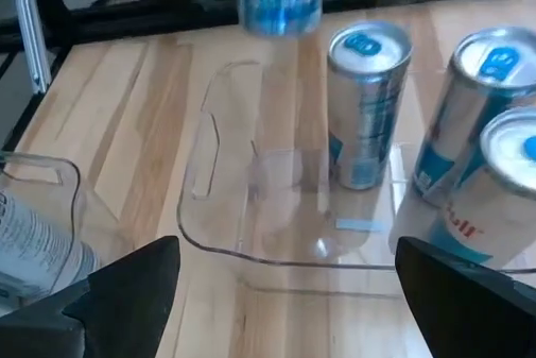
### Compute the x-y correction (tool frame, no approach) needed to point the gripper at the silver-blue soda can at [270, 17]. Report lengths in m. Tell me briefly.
Slide 0.002 m left and 0.081 m up.

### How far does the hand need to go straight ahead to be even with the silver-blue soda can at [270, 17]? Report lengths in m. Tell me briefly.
0.127 m from the fingertips.

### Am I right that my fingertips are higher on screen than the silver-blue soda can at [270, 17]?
No.

